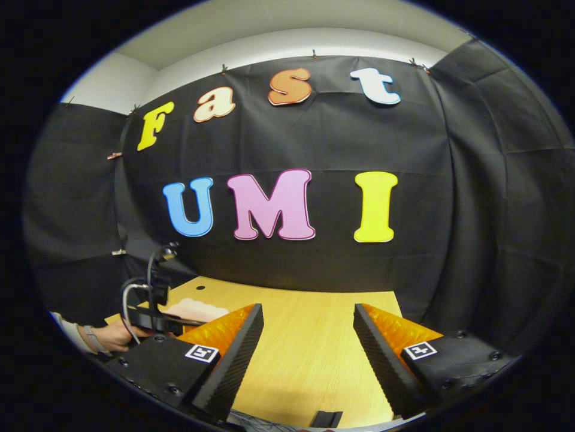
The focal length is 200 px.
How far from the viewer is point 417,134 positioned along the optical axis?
591 mm

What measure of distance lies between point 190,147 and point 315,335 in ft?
3.480

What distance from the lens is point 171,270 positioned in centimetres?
101.0

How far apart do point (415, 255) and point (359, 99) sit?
806 millimetres

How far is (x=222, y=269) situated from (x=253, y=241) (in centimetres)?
30.6

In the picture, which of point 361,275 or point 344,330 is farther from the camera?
point 361,275

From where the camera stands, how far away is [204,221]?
85.1cm

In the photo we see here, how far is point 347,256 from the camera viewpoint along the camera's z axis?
75.0 centimetres

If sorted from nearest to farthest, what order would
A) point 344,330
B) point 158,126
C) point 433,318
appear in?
point 344,330, point 433,318, point 158,126

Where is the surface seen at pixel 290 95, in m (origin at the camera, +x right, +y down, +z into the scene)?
(-0.001, -0.607, 0.690)

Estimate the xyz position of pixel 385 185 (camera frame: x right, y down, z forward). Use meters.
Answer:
(0.376, -0.138, 0.661)

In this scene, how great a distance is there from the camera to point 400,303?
2.392 feet

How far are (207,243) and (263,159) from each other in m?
0.529

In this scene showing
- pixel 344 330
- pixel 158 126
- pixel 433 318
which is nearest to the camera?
pixel 344 330

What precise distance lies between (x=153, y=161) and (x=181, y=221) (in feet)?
1.519

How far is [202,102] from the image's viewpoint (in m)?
0.769

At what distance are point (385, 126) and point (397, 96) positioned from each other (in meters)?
0.205

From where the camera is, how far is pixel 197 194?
82.8 centimetres

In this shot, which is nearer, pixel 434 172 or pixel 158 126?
pixel 434 172

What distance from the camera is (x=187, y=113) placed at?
0.788 m

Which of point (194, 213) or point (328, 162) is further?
point (194, 213)

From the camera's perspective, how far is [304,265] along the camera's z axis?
31.82 inches

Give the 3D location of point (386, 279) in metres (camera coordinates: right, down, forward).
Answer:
(0.438, 0.322, 0.731)
